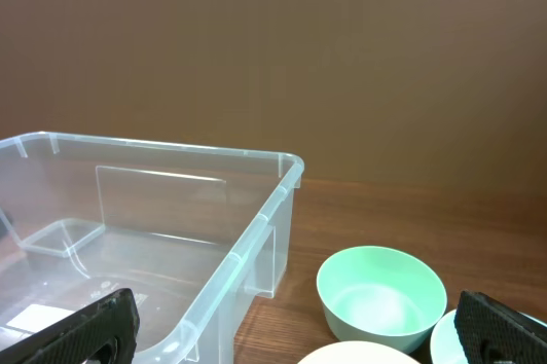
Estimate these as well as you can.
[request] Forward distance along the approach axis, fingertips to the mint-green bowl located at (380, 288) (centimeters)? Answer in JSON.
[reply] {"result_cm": 21.2}
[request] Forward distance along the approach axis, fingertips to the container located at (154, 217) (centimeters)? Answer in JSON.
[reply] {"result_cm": 31.6}
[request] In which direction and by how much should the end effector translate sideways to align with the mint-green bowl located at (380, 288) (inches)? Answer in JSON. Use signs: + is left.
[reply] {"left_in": -3.2}
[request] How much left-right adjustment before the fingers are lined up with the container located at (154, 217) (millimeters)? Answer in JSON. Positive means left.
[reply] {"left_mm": 205}
